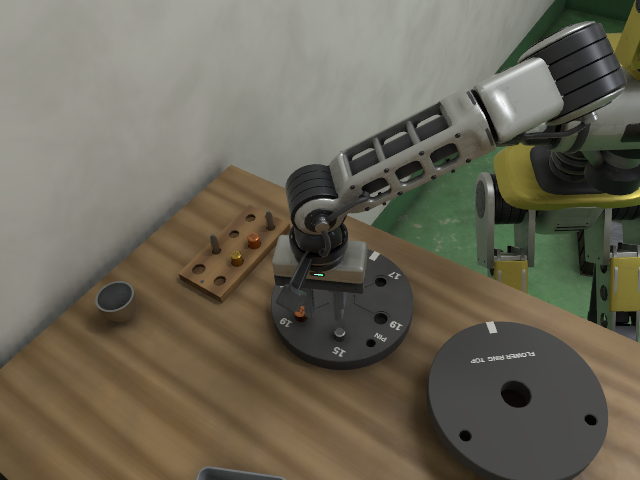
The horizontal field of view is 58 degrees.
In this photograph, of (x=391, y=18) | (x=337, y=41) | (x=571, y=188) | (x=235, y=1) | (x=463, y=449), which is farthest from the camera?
(x=391, y=18)

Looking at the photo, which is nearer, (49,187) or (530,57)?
(530,57)

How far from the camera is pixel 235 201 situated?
3.382 ft

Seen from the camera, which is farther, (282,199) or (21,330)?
(282,199)

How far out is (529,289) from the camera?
1908mm

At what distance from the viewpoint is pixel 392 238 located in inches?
37.51

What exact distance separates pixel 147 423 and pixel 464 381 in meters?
0.41

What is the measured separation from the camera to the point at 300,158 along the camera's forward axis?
1359mm

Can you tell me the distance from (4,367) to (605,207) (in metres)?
1.08

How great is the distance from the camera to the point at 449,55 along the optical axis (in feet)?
6.38

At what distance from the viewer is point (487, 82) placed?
21.75 inches

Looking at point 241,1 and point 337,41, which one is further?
point 337,41

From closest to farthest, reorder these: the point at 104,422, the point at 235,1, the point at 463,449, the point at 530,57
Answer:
the point at 530,57 < the point at 463,449 < the point at 104,422 < the point at 235,1

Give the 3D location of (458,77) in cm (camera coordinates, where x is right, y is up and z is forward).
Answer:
(51.2, 60.1, 211.7)

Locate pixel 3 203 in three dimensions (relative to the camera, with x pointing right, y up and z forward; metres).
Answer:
(-0.412, 0.048, 0.746)

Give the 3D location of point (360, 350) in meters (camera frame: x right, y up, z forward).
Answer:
(0.056, -0.151, 0.785)

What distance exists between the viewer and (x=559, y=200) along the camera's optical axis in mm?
1108

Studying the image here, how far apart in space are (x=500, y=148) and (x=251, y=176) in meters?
1.61

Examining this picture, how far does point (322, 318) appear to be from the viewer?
823mm

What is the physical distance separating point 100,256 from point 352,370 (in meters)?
0.45

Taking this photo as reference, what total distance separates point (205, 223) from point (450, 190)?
1.44 metres

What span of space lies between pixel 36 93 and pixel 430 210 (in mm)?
1647

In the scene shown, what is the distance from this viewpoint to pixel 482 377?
0.71m
